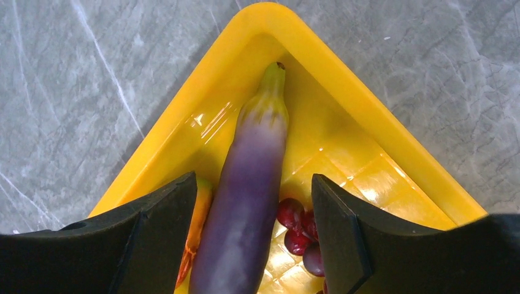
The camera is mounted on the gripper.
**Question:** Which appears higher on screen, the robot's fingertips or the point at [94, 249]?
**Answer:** the robot's fingertips

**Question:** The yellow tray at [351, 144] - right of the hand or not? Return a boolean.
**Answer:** true

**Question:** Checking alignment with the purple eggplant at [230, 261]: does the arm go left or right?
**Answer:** left

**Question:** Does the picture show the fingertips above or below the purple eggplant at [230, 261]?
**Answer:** above

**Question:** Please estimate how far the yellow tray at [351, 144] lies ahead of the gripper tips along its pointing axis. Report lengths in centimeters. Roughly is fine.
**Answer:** 3

